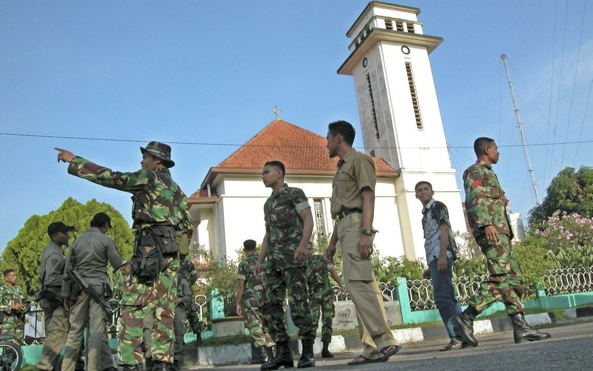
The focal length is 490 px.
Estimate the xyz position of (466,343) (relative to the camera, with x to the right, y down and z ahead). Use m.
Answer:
(1.74, 1.62, 5.02)

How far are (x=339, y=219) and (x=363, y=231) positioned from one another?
1.34 ft

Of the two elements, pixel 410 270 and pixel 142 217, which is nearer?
pixel 142 217

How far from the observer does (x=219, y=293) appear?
32.7ft

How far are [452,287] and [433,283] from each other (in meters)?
0.21

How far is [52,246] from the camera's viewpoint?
633 cm

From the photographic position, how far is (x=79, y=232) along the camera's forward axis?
20812mm

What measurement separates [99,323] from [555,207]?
122 ft

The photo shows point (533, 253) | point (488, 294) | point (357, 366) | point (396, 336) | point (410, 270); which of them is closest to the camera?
point (357, 366)

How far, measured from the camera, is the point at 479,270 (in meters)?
12.9

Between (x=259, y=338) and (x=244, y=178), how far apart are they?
1437 cm

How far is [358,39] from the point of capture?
2605 centimetres

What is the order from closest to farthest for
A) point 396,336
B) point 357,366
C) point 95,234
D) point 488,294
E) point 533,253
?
point 357,366 < point 488,294 < point 95,234 < point 396,336 < point 533,253

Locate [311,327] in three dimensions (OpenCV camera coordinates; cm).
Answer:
(14, 131, 454)

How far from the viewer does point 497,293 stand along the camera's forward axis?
4.73 metres

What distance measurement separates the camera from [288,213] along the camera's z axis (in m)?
4.84

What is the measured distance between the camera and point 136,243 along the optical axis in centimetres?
406

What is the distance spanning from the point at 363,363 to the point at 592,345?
1632mm

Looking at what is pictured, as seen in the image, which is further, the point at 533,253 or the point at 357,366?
the point at 533,253

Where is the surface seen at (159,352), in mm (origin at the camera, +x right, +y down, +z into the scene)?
(-1090, 1326, 3914)

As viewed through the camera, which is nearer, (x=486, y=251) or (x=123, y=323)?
(x=123, y=323)

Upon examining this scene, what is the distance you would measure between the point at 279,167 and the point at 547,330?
4.30m

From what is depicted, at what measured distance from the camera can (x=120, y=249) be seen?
21609 mm
